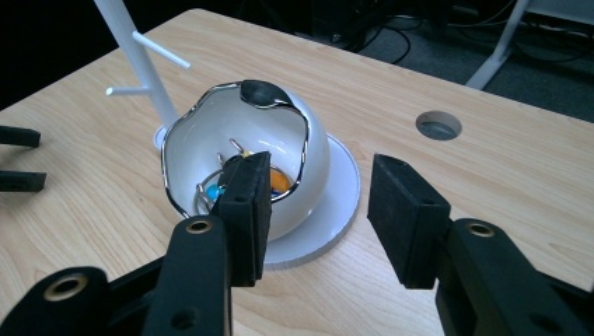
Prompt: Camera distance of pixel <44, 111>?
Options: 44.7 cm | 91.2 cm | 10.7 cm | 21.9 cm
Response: 44.7 cm

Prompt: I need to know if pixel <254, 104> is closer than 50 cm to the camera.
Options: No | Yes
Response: Yes

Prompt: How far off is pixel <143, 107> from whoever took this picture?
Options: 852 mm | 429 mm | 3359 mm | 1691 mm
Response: 429 mm

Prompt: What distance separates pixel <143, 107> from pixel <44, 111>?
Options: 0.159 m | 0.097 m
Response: 0.159 m

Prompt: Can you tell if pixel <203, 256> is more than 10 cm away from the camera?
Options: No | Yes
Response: No

